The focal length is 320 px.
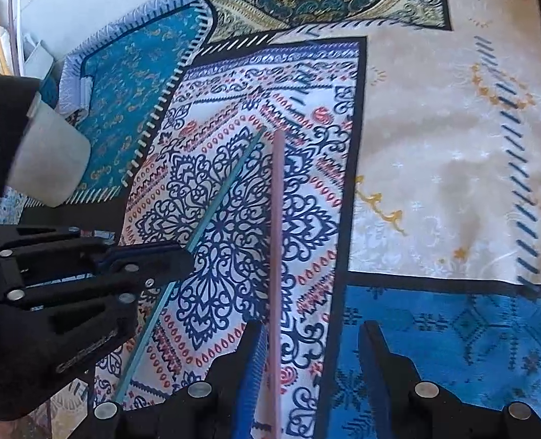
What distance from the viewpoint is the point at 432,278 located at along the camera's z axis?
13.9 cm

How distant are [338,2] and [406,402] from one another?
0.322 metres

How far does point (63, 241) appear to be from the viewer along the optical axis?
0.144 meters

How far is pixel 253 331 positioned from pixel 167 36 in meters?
0.376

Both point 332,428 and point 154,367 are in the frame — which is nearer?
point 332,428

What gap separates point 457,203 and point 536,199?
5.2cm

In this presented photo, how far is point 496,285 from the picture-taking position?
4.92 inches

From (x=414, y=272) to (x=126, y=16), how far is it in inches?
16.06

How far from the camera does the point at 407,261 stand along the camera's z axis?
14.7 cm

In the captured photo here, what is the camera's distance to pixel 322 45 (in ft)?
0.758

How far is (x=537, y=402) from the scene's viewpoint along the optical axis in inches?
3.64

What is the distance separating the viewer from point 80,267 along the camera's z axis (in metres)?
0.148

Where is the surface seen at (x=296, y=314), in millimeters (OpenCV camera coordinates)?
(13, 49, 157)

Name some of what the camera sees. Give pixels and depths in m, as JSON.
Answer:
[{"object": "pink stick", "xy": [278, 303], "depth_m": 0.158}, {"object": "grey-white cup", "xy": [49, 160], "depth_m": 0.239}, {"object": "teal stick", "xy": [195, 242], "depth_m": 0.193}]

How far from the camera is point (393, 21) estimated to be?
214 mm

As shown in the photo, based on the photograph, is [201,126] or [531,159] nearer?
[531,159]

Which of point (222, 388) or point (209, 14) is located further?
point (209, 14)

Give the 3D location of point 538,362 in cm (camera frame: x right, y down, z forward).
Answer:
(13.1, 6.8, 10.1)
